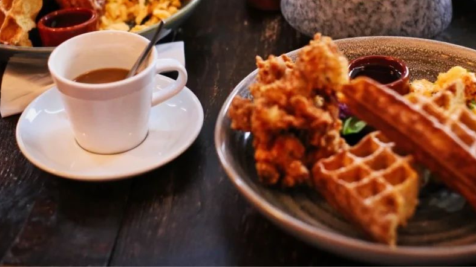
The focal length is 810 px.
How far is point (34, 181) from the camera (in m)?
0.656
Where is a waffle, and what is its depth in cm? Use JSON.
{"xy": [460, 146], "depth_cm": 54.1}
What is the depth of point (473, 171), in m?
0.543
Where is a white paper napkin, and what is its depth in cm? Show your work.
Pixel: (42, 81)
Endpoints: (0, 93), (182, 47)
Span in the image = sqrt((182 - 0)**2 + (93 - 47)**2) = 188 px
Actual span ~ 17.7 cm
Distance from the camera = focal length * actual span / span in the image = 810 * 17.7 / 188 = 76.3 cm
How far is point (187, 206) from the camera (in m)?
0.629
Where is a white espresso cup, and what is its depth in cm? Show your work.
Pixel: (110, 99)
Endpoints: (90, 33), (132, 148)
Span in the image = sqrt((132 - 90)**2 + (148 - 33)**2) = 122 px
Actual span ~ 10.0 cm
Distance from the camera = focal length * actual span / span in the image = 810 * 10.0 / 122 = 66.4 cm
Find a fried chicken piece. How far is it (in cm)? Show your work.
Pixel: (294, 112)
Endpoints: (270, 183), (320, 35)
Span in the image = sqrt((320 - 270)**2 + (183 - 35)**2) = 156 px
Actual span ~ 11.3 cm
Distance from the camera = focal length * actual span / span in the image = 810 * 11.3 / 156 = 58.7 cm
